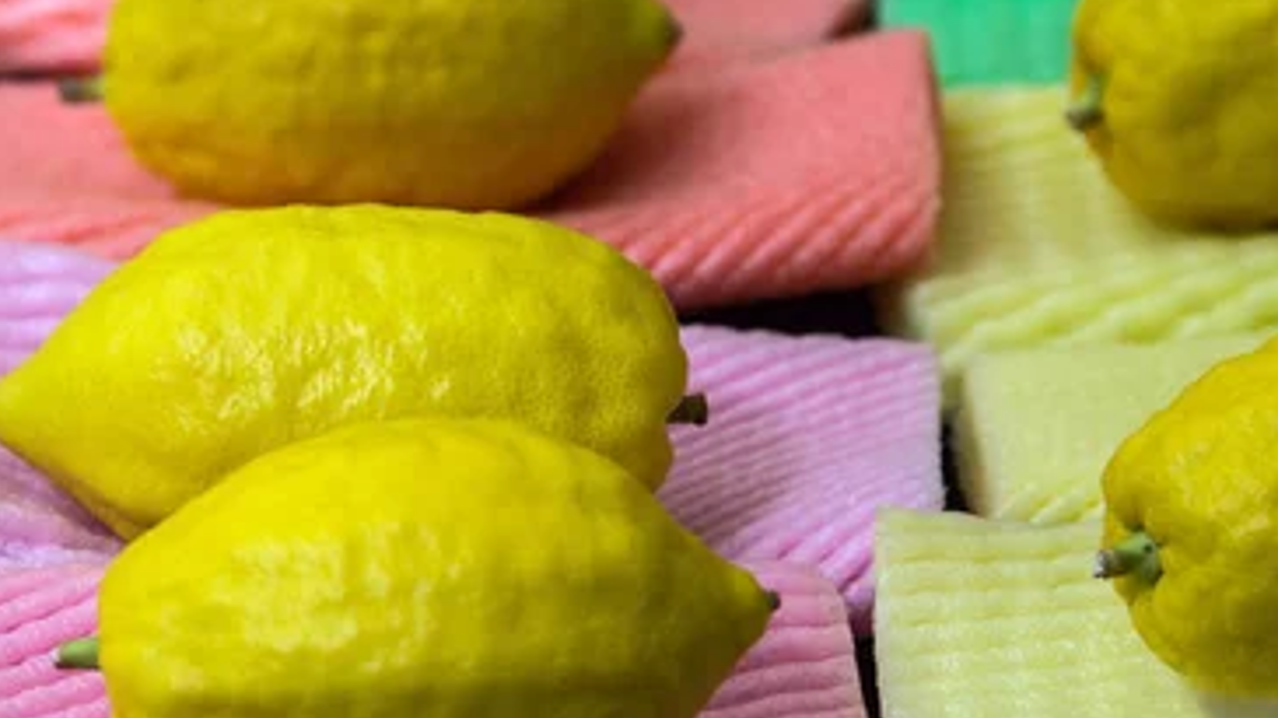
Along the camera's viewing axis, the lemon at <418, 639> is 58.3 centimeters out.
